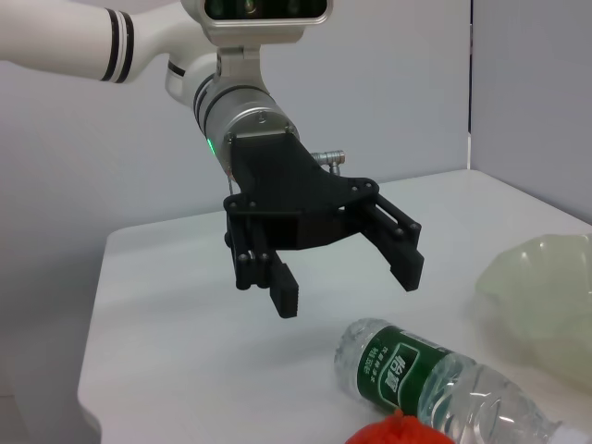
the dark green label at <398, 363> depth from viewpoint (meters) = 0.393
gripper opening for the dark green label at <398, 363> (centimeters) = 4.9
